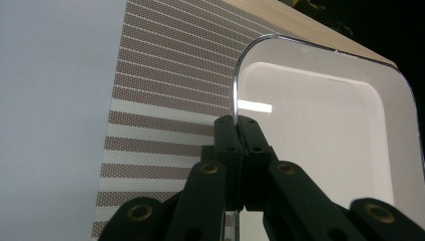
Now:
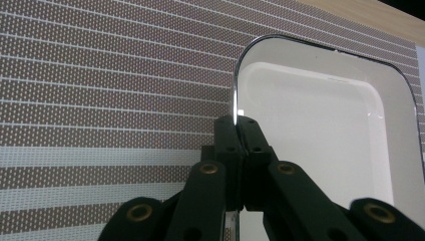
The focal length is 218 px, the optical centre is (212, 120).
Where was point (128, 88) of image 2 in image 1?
[204, 79]
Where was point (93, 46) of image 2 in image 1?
[186, 52]
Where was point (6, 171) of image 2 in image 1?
[143, 117]
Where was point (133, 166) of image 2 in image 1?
[206, 125]
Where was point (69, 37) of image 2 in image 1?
[174, 46]
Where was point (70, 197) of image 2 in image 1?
[173, 138]
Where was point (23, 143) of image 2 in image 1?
[151, 103]
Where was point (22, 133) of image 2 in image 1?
[151, 97]
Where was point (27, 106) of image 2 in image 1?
[153, 83]
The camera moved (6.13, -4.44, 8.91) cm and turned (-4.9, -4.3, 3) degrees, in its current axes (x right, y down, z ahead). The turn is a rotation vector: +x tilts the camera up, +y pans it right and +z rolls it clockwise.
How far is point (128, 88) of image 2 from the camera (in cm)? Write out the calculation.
In image 1: (204, 79)
Lens distortion: small
Without the rotation = (204, 79) rotated by (4.9, 4.3, -3) degrees = (218, 59)
Disparity in x = 218 - 128 = 90 px
Pixels from centre = 218 - 212 = 6 px
Depth = (focal length * move right - pixels from centre * move ahead) / disparity = (218 * 6.13 - 6 * 8.91) / 90 = (1336.34 - 53.46) / 90 = 1282.88 / 90 = 14.3 cm
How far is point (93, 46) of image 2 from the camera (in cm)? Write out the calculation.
In image 1: (186, 52)
Lens distortion: small
Without the rotation = (186, 52) rotated by (4.9, 4.3, -3) degrees = (198, 33)
Disparity in x = 198 - 93 = 105 px
Pixels from centre = 198 - 212 = -14 px
Depth = (focal length * move right - pixels from centre * move ahead) / disparity = (218 * 6.13 - (-14) * 8.91) / 105 = (1336.34 - (-124.74)) / 105 = 1461.08 / 105 = 13.9 cm
